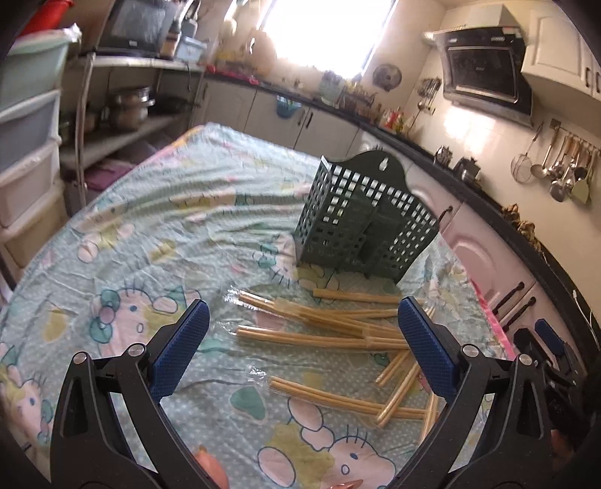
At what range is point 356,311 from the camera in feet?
0.834

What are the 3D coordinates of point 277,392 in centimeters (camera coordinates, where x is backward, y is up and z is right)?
(-15.6, -12.2, -1.8)

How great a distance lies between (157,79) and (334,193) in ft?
6.031

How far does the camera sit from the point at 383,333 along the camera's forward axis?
9.39 inches

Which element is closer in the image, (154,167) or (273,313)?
(273,313)

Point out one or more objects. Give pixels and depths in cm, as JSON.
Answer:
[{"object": "green utensil basket", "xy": [361, 230], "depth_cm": 27.3}, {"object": "cartoon-print tablecloth", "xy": [158, 233], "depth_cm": 24.1}]

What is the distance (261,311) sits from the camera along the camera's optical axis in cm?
21.7

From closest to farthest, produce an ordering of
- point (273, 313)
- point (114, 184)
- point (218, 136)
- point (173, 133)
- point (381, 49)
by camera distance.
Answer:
point (273, 313), point (114, 184), point (218, 136), point (173, 133), point (381, 49)

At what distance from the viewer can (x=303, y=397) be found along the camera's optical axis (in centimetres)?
15.8

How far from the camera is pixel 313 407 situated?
0.507 ft

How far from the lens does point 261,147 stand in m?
0.615

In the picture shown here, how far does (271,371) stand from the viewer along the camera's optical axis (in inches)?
6.73

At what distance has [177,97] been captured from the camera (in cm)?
126.7

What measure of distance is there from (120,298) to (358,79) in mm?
2418

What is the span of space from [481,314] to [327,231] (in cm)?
39.8

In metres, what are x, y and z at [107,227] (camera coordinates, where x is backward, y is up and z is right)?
(-0.209, 0.015, -0.232)

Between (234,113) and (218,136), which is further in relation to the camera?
(234,113)

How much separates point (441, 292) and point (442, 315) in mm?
69
